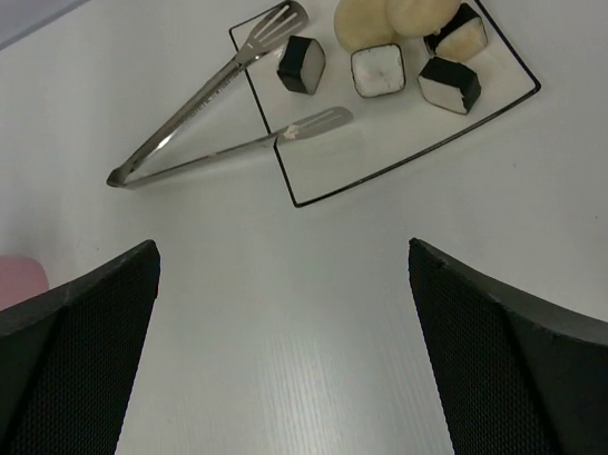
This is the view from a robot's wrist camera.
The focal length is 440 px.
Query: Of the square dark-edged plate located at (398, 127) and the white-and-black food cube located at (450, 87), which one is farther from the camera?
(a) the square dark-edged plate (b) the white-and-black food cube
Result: (a) the square dark-edged plate
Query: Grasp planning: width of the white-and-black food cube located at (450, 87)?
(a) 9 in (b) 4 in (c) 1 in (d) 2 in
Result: (d) 2 in
